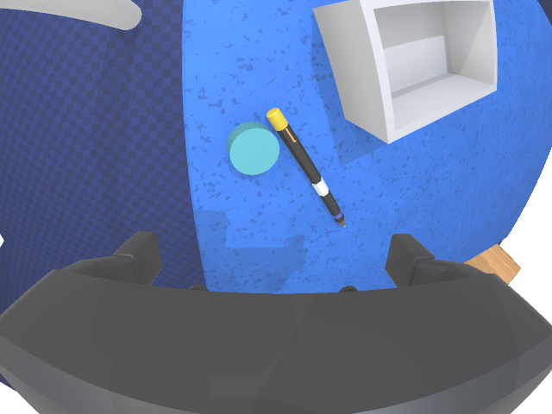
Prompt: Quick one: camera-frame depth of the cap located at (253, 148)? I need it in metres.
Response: around 0.157 m

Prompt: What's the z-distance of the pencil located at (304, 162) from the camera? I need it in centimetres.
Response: around 18.2 cm

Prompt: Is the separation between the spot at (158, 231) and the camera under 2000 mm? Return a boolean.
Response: true

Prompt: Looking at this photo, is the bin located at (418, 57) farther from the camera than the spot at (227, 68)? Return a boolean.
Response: true

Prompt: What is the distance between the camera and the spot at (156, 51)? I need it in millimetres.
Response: around 612 mm

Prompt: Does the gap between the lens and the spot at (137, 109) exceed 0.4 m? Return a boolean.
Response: true

